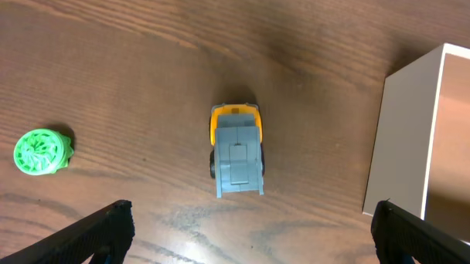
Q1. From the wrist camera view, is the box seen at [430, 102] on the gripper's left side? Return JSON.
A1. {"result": false}

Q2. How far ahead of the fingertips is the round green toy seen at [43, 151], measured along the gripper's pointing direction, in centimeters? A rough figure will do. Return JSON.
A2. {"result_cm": 17}

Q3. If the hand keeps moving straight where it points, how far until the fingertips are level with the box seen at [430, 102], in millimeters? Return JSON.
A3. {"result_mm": 157}

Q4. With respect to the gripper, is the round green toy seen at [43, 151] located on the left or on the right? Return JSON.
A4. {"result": "left"}

